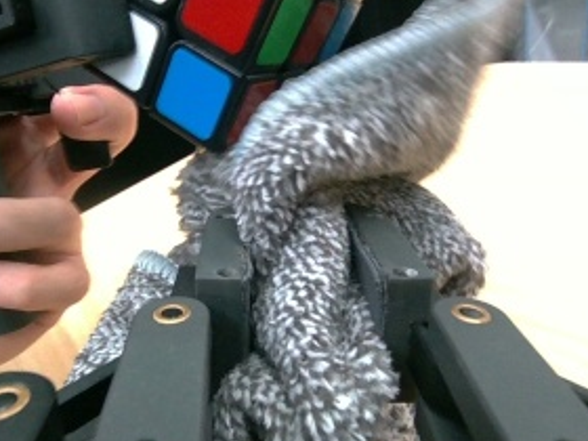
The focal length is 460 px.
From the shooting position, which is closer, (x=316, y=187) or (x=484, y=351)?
(x=484, y=351)

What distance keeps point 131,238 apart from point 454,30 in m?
0.34

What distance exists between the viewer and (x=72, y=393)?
6.5cm

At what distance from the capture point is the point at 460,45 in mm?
95

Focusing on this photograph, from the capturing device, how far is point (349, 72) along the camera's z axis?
90 millimetres

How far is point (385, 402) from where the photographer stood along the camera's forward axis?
0.236 feet

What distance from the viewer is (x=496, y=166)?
34.7cm

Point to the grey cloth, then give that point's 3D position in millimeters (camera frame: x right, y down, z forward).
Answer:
[318,309], at (4, 15, 78)

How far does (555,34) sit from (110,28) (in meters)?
1.98

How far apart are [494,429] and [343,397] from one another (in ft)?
0.07

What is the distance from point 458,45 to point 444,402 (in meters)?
0.07

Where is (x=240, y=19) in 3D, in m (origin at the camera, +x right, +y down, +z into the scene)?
(-0.010, -0.036, 0.081)

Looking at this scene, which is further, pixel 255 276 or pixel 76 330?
pixel 76 330

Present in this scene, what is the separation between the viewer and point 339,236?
88mm

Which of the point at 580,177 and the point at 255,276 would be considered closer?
the point at 255,276

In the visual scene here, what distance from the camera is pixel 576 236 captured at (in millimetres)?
266

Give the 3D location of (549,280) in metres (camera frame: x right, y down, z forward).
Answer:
(0.130, 0.031, 0.244)

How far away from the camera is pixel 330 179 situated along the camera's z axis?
0.09 m
